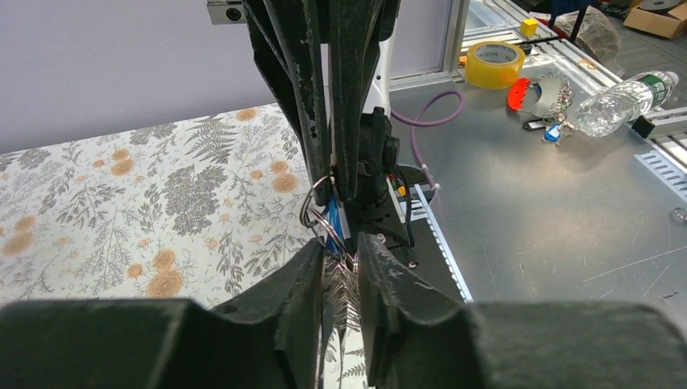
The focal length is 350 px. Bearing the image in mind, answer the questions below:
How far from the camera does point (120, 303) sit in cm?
3.3

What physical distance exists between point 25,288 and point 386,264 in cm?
57.6

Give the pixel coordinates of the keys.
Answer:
(342, 292)

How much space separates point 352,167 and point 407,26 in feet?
2.101

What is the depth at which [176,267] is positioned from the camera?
464 millimetres

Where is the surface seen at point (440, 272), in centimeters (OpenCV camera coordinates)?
(11.7, 9.1, 42.6)

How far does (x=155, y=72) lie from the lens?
0.635 metres

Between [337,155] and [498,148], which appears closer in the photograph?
[337,155]

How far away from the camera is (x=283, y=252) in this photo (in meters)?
0.467

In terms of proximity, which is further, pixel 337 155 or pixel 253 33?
pixel 253 33

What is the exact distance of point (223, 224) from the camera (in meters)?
0.506

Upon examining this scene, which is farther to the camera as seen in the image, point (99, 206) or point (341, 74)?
point (99, 206)

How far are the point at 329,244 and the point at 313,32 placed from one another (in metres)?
0.070

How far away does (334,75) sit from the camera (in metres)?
0.099

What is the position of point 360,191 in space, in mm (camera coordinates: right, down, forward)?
(20, -9, 473)

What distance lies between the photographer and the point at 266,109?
68.8 cm

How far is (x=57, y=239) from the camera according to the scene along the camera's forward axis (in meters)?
0.512

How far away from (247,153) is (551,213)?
18.90 inches

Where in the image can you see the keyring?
(317,212)
